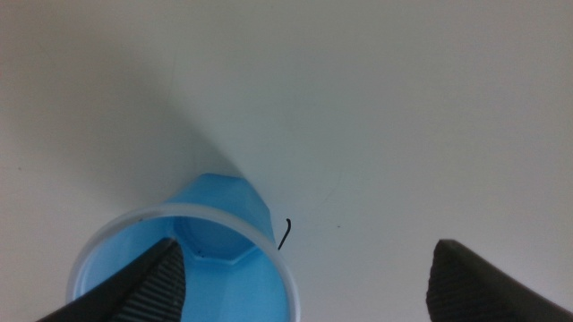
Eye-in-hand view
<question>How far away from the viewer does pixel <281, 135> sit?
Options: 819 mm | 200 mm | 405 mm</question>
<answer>200 mm</answer>
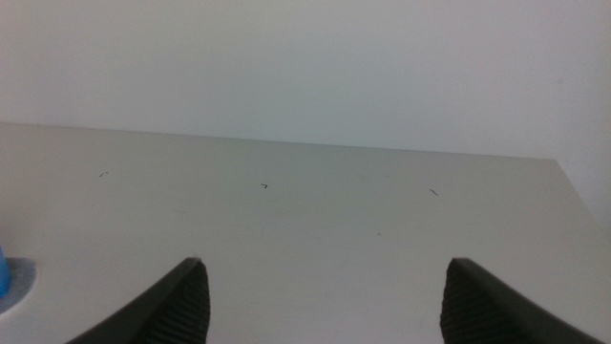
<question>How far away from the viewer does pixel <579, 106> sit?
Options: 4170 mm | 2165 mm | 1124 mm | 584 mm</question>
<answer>584 mm</answer>
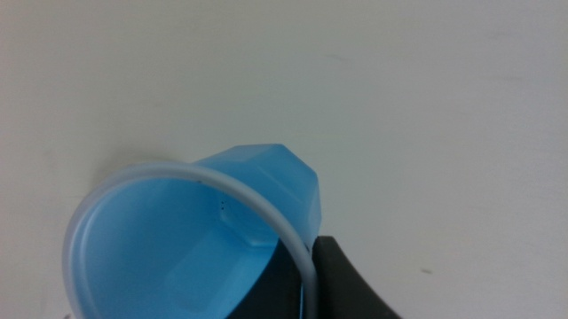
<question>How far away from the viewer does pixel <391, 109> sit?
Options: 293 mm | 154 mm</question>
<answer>293 mm</answer>
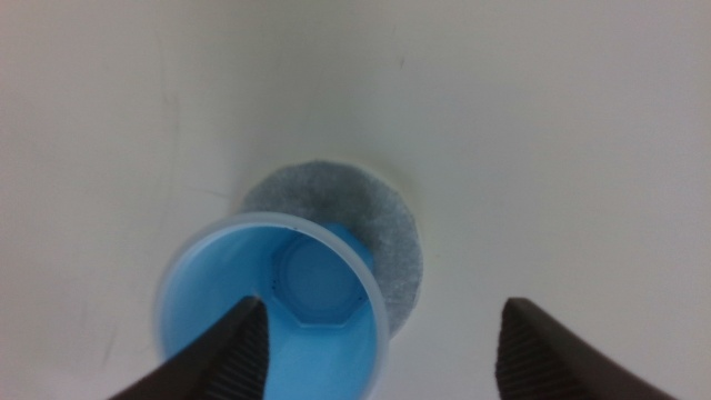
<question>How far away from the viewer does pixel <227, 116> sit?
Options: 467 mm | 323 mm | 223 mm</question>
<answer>223 mm</answer>
